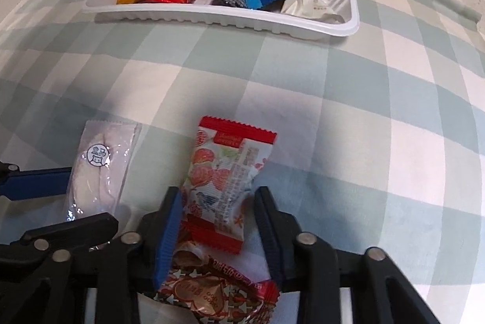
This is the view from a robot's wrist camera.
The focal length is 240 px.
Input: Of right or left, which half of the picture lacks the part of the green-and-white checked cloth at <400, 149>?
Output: left
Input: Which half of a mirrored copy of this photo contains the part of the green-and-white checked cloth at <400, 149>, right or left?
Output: left
